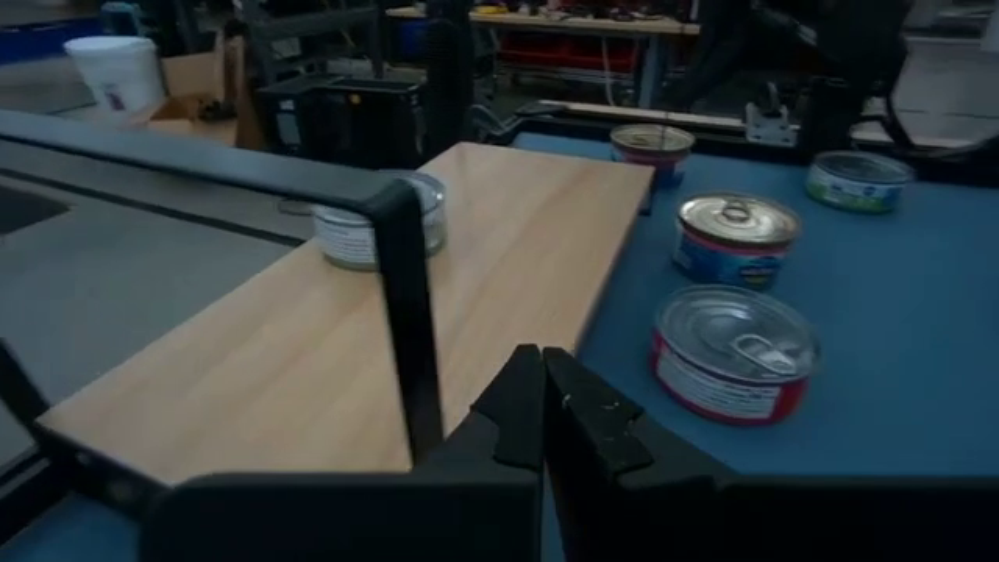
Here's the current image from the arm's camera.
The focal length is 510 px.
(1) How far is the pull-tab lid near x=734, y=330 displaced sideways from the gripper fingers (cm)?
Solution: right: 12
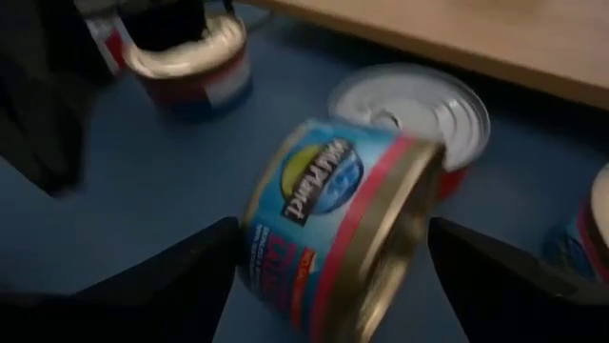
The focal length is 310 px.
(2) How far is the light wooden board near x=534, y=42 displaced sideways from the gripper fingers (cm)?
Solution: right: 13
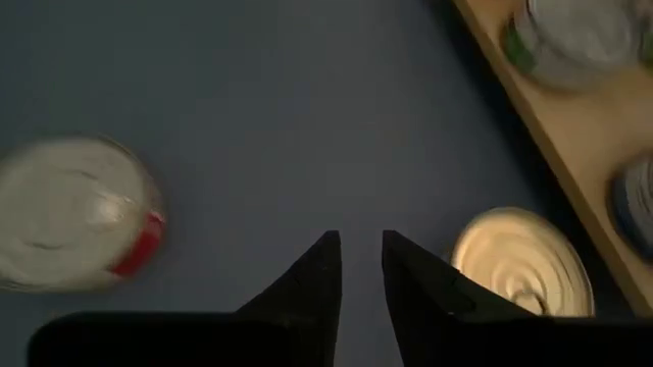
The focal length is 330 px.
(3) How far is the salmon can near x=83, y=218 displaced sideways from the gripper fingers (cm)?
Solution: left: 14
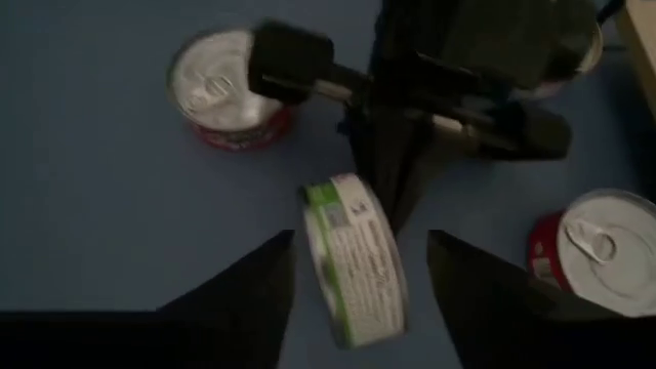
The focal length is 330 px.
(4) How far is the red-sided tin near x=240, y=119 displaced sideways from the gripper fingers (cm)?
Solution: left: 7
